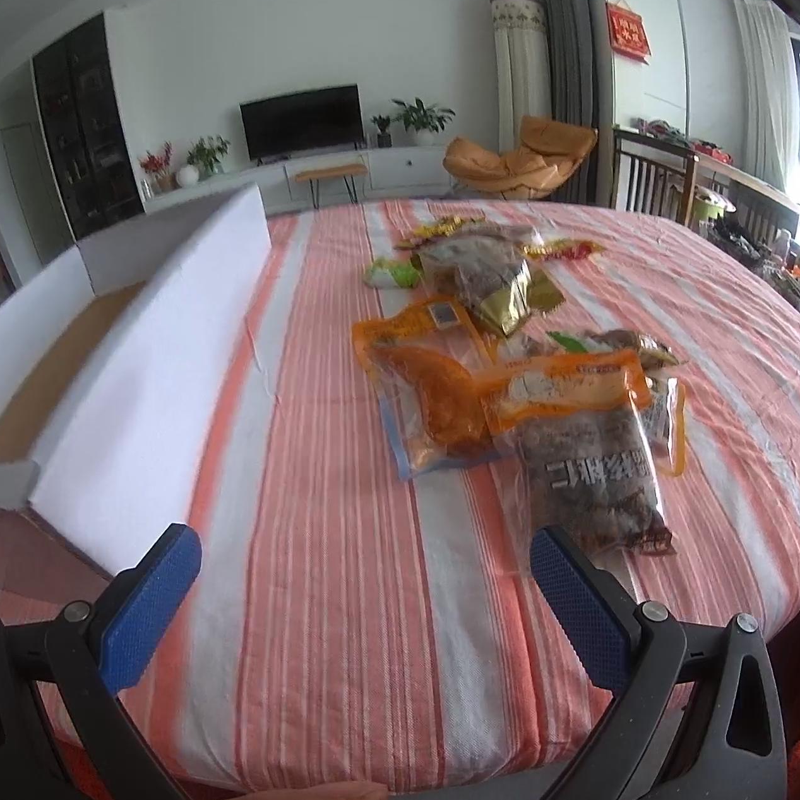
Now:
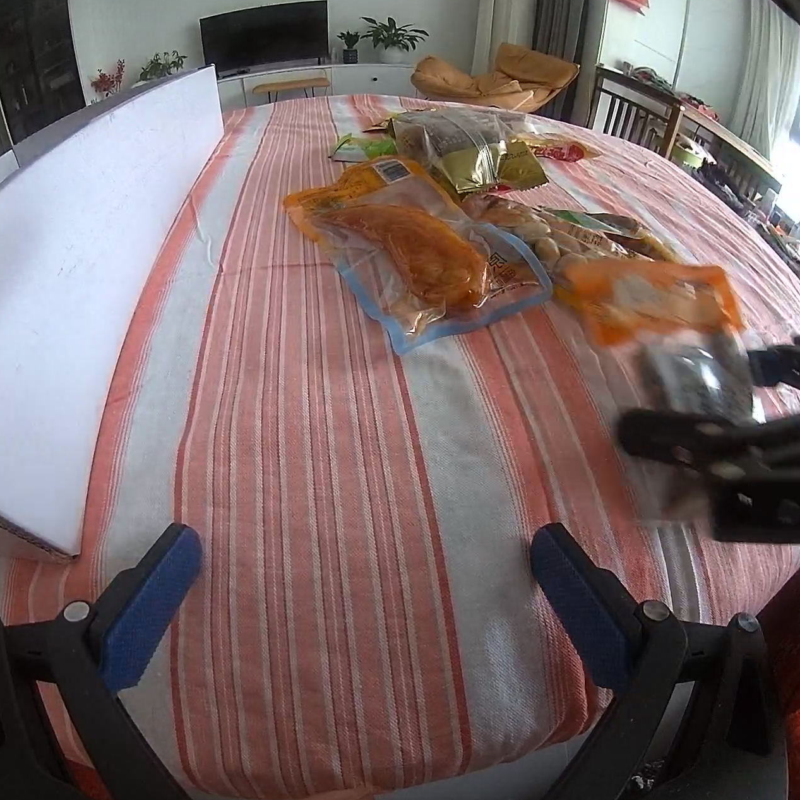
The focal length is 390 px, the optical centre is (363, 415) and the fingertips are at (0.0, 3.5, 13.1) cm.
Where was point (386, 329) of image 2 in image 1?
[398, 461]
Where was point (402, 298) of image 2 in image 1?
[418, 435]
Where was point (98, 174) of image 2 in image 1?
[175, 324]
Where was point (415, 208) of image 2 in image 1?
[450, 356]
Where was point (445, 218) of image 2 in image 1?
[470, 367]
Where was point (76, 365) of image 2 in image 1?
[170, 477]
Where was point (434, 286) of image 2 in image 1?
[443, 430]
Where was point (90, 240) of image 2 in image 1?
[172, 379]
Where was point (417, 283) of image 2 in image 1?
[431, 426]
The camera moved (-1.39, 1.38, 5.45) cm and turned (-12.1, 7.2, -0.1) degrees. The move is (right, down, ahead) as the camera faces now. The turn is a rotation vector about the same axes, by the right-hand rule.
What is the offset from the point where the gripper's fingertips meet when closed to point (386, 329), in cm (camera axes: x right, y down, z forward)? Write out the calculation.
In image 1: (398, 461)
Lens distortion: small
Without the rotation = (398, 461) rotated by (12.1, -7.2, 0.1) degrees = (349, 378)
Shift in y = 378 - 329 = 49 px
Pixels from centre = 378 - 415 = -37 px
Depth = (focal length × move down - pixels from centre × move ahead) / shift = (390 × 1.38 - (-37) × 5.45) / 49 = (538.2 - (-201.65)) / 49 = 739.85 / 49 = 15.1 cm
Right of the camera = (x - centre x) × depth / focal length = (386 - 363) × 15.1 / 390 = 0.9 cm
Down from the camera = (y - centre y) × depth / focal length = (329 - 415) × 15.1 / 390 = -3.3 cm
Offset = (right, down, depth) - fingertips = (0.9, -3.3, 15.1) - (0.0, 3.5, 13.1) = (0.9, -6.8, 2.0) cm
Between the fingers? no
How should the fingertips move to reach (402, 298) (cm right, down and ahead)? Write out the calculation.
In image 1: (418, 435)
Lens distortion: too large to triangulate
Depth ≈ 16.0 cm
Right of the camera ≈ 1.7 cm
Down from the camera ≈ -5.0 cm
Offset = (right, down, depth) - fingertips = (1.7, -5.0, 16.0) - (0.0, 3.5, 13.1) = (1.7, -8.5, 2.9) cm
Between the fingers? no
